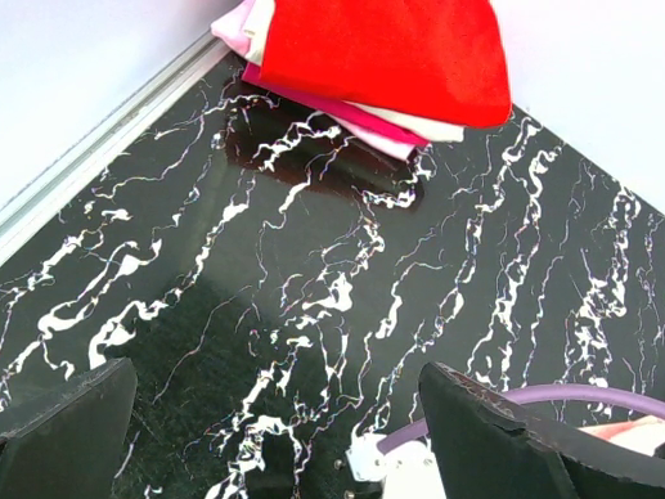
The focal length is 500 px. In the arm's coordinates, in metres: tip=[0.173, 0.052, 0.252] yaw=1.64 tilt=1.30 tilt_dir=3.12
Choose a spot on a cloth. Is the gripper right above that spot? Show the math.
Cloth: pixel (426, 58)
Going straight down, the gripper lands at: (178, 470)
Gap right in the image ~ 0.185 m
Gap up in the image ~ 0.372 m
Image right, in the arm's axes = (cos(yaw), sin(yaw)) = (cos(1.64), sin(1.64)) = (-0.069, 0.998)
Image up, in the arm's axes = (-sin(yaw), cos(yaw)) = (-0.998, -0.069)
Move = gap right * image right + gap up * image up = 0.185 * (-0.069, 0.998) + 0.372 * (-0.998, -0.069) = (-0.384, 0.159) m
Goal = tip + move = (0.173, 0.052) + (-0.384, 0.159) = (-0.211, 0.211) m
Distance to move = sqrt((-0.384)**2 + 0.159**2) = 0.416 m
Lined up (within 0.02 m)? 0.416 >= 0.02, so no
